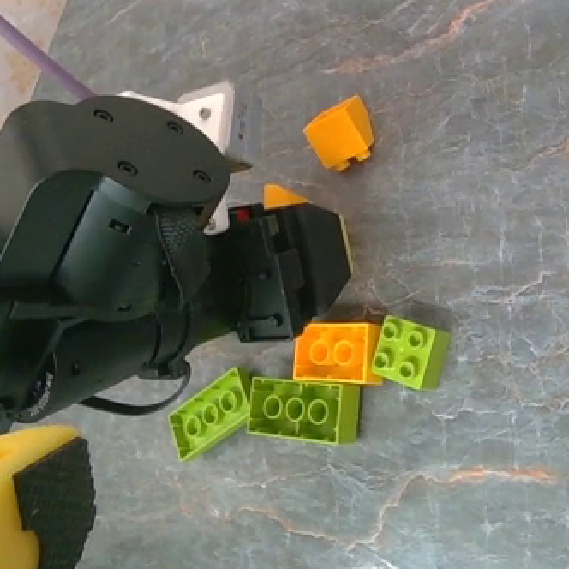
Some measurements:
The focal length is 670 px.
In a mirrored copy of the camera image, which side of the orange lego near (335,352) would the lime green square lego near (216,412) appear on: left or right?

right

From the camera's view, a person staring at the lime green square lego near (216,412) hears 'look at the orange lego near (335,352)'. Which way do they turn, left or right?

right

